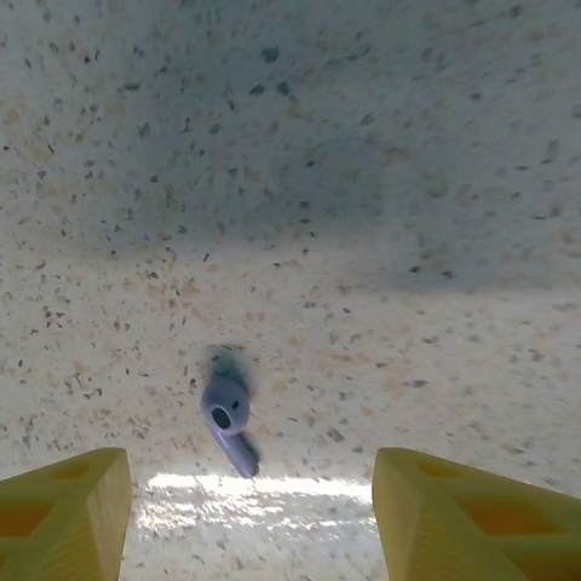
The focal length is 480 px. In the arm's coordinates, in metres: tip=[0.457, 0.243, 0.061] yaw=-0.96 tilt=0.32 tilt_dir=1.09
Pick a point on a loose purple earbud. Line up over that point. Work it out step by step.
Loose purple earbud: pixel (228, 416)
Going straight down, the gripper lands at: (274, 386)
Error right in the image ≈ -0.010 m
Error up in the image ≈ -0.004 m
Image right, in the arm's axes = (cos(yaw), sin(yaw)) = (cos(-0.96), sin(-0.96)) = (0.574, -0.819)
Image up, in the arm's axes = (-sin(yaw), cos(yaw)) = (0.819, 0.574)
Move = error right · image right + error up · image up = -0.010 · (0.574, -0.819) + (-0.004) · (0.819, 0.574) = (-0.009, 0.006) m
Target = tip + move = (0.457, 0.243) + (-0.009, 0.006) = (0.448, 0.249) m
Length of the move = √((-0.009)² + 0.006²) = 0.011 m
Lined up before moving (within 0.02 m)? 0.011 < 0.02, so yes
